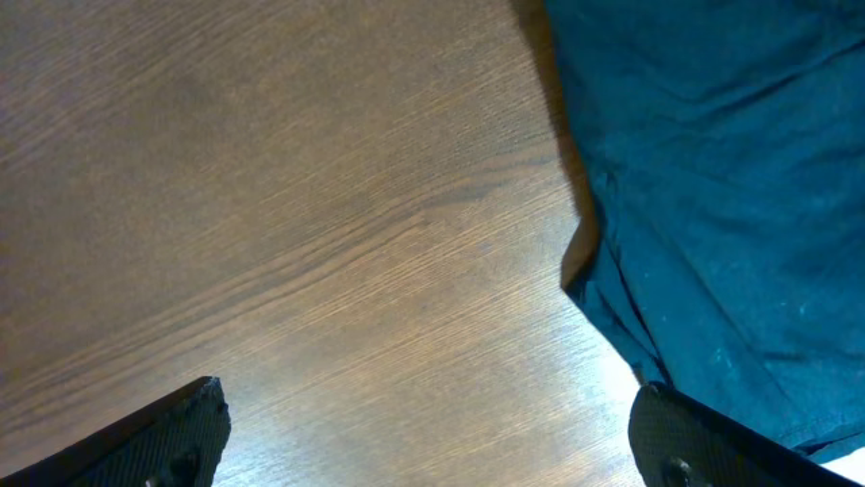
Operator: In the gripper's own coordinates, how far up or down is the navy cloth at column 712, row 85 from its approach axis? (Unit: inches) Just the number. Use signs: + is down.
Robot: -1.9
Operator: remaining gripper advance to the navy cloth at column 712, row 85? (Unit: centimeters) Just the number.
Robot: 20.9
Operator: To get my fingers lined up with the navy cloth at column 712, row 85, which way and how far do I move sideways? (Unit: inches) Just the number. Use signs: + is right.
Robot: 6.7
